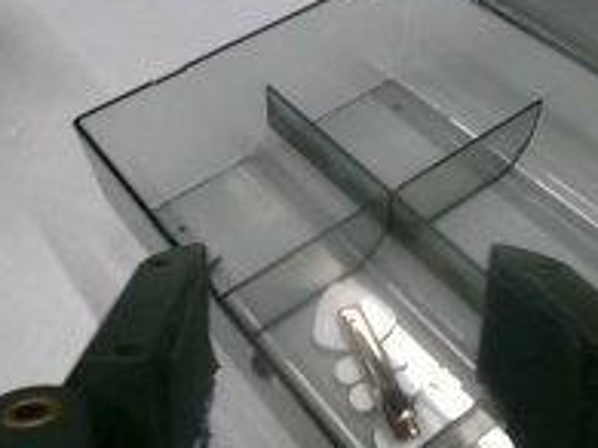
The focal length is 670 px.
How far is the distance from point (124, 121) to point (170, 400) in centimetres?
12.7

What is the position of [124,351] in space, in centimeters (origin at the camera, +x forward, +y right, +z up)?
(7.5, -2.0, -1.5)

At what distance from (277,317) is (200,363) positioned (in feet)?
0.320

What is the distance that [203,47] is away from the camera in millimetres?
270

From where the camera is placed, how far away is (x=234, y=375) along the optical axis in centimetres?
17.6

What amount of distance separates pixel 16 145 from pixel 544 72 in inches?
7.03

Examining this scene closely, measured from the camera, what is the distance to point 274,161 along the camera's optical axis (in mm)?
224

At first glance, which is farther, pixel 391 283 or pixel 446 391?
pixel 391 283

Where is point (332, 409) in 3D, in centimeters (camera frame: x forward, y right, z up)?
(16.9, 0.9, -4.8)

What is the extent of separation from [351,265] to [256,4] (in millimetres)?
143

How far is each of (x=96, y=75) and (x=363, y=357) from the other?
0.525 ft

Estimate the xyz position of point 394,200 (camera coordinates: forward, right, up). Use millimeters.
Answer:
(181, 26, 6)

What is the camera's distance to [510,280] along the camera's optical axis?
92mm

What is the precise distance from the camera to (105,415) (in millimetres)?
72

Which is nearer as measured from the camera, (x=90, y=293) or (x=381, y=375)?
(x=381, y=375)

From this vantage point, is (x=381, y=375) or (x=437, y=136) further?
(x=437, y=136)

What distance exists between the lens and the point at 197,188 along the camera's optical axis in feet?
0.722

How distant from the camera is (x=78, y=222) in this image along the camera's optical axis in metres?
0.216

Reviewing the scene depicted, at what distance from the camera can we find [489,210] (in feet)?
0.675

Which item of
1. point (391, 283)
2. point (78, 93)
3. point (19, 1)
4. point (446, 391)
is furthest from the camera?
point (19, 1)

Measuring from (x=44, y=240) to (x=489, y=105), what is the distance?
151 mm

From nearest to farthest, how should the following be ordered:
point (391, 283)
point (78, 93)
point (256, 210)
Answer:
point (391, 283), point (256, 210), point (78, 93)

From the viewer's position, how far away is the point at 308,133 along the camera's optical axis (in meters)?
0.204
